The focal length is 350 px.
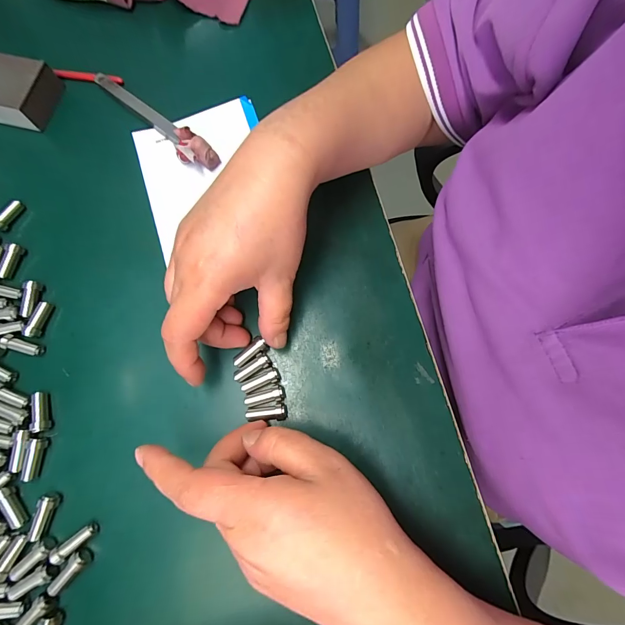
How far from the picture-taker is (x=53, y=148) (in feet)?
0.996

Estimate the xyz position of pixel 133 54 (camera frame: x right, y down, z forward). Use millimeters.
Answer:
(-191, -275, 372)

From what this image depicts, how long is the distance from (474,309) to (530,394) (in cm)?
5.7

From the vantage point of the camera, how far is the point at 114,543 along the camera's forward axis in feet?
0.733

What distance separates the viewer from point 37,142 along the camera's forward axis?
11.94 inches

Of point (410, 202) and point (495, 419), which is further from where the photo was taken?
point (410, 202)

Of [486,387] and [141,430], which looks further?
[141,430]

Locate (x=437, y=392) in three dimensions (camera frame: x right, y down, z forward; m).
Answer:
(0.086, 0.055, 0.241)

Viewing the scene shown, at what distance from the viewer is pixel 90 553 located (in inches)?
8.68

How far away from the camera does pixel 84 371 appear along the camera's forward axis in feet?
0.819

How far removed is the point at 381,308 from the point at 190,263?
5.37 inches

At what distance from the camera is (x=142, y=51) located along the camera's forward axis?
1.203 ft

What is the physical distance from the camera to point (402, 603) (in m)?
0.150

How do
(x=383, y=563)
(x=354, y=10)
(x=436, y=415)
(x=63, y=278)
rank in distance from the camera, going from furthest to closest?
(x=354, y=10) → (x=63, y=278) → (x=436, y=415) → (x=383, y=563)

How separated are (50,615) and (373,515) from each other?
21.0 cm

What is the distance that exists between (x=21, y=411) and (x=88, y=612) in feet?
0.437

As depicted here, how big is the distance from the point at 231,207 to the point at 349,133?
0.297 feet

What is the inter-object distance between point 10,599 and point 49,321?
0.575 feet

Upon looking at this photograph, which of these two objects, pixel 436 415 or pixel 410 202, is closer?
pixel 436 415

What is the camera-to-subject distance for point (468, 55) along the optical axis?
9.12 inches

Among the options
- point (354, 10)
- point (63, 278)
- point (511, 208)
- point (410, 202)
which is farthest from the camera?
point (354, 10)

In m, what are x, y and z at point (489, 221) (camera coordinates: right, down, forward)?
(0.108, -0.055, 0.212)

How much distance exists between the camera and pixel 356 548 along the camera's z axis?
15.3 cm
